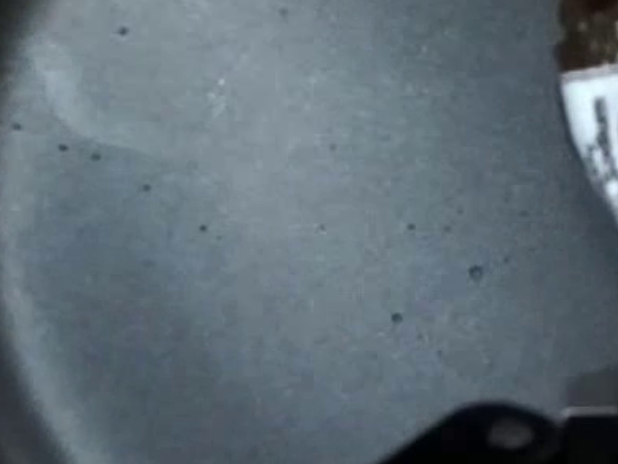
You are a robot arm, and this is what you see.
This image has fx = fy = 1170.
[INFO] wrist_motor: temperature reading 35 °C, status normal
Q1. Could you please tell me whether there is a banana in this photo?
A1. No, there isn't.

Q2. Please tell me the depth of the pan at (301,78) as seen from the camera. Answer in mm. No need to be exact.
A2. approximately 228 mm

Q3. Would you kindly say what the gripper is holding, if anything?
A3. Nothing that can be seen.

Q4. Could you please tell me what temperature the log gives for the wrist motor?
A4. The log gives a wrist motor temperature of 35 °C.

Q5. What is the depth value of pixel (185,88)? Answer in mm. No need to be exact.
A5. approximately 230 mm

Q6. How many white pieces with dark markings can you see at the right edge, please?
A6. There is one white piece with dark markings.

